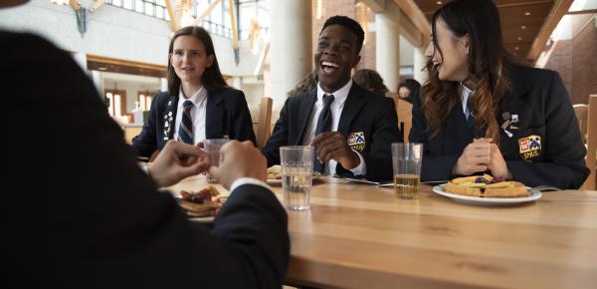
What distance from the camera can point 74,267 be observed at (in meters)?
0.39

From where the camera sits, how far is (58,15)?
13.1 meters

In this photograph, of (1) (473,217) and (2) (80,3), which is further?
(2) (80,3)

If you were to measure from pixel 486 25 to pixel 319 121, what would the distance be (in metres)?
0.83

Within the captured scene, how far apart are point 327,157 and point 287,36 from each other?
4.33 meters

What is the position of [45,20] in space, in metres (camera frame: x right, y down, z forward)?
(-7.16, -3.50, 12.24)

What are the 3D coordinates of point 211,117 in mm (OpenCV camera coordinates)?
(-557, -175, 2770)

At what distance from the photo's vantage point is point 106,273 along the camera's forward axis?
0.40 metres

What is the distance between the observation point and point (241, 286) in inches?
20.3

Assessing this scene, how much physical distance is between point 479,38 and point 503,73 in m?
0.17

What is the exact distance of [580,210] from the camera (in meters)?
1.02

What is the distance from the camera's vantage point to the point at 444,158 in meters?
1.52

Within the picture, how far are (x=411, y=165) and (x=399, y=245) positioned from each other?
0.50 meters

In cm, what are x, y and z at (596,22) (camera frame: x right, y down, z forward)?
(838, -343, 1217)

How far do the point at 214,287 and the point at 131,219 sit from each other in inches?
5.1

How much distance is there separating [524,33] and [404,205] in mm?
13778

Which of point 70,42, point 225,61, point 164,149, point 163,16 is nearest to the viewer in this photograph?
point 164,149

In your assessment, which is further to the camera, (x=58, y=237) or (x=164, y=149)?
(x=164, y=149)

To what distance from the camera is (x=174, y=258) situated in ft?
1.50

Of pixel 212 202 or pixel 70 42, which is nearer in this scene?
pixel 212 202

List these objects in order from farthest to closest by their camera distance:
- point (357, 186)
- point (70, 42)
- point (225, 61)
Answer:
point (225, 61), point (70, 42), point (357, 186)

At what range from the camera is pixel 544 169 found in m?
1.45

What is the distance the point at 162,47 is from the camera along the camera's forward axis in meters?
17.2
